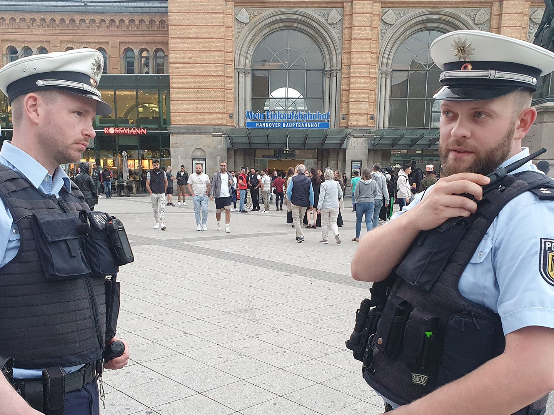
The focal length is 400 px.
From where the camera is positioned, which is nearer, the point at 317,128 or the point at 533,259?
the point at 533,259

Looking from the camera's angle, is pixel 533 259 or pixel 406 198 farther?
pixel 406 198

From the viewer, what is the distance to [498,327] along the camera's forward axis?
111 centimetres

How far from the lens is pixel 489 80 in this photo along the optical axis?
4.09ft

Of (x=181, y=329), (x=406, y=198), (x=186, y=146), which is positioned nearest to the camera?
(x=181, y=329)

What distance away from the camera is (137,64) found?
1044 inches

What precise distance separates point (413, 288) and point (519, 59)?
770mm

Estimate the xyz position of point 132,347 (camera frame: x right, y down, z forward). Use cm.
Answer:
(-137, 132, 373)

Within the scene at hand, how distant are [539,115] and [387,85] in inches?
562

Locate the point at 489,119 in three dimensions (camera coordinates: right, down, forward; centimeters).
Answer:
(64, -27, 126)

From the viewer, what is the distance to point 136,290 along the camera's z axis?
18.2 feet

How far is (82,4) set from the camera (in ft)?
83.6

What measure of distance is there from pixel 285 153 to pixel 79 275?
2420 cm

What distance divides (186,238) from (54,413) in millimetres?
8614

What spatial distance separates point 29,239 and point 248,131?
22.2 metres

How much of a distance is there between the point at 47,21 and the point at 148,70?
6901 millimetres

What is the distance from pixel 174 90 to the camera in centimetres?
2234

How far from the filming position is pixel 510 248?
1071 millimetres

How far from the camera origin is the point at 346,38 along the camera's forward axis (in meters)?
23.0

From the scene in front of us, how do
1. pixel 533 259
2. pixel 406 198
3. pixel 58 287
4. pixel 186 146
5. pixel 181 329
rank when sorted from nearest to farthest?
pixel 533 259
pixel 58 287
pixel 181 329
pixel 406 198
pixel 186 146

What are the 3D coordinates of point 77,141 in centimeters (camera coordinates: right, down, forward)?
(-80, -27, 157)

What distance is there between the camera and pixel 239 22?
2254cm

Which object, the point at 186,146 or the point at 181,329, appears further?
the point at 186,146
